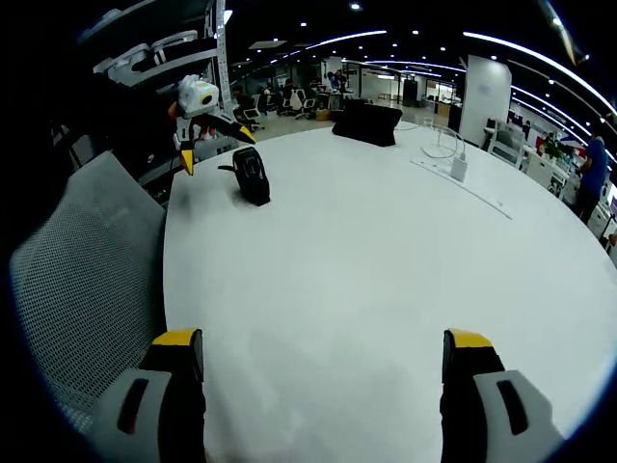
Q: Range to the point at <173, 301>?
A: 7.7 in
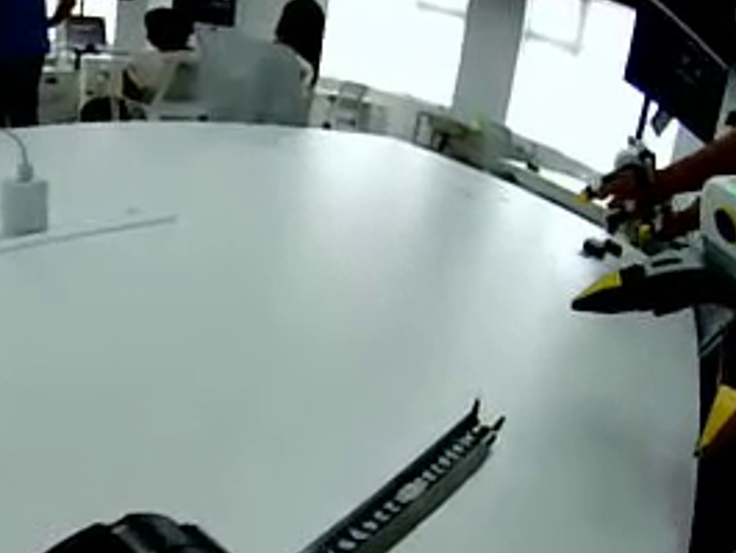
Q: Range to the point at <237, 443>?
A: 11.9 in
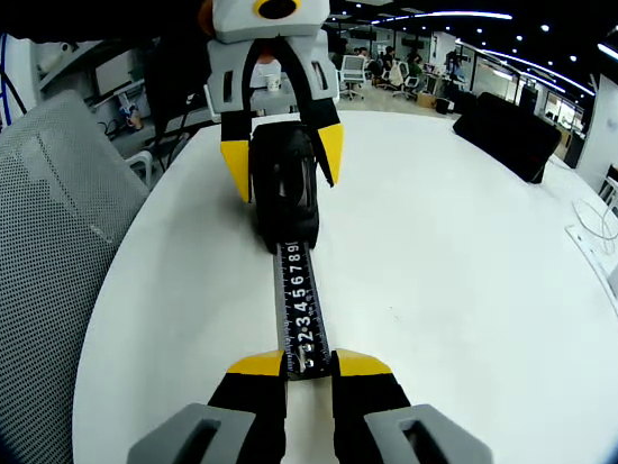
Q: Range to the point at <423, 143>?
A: 14.3 in
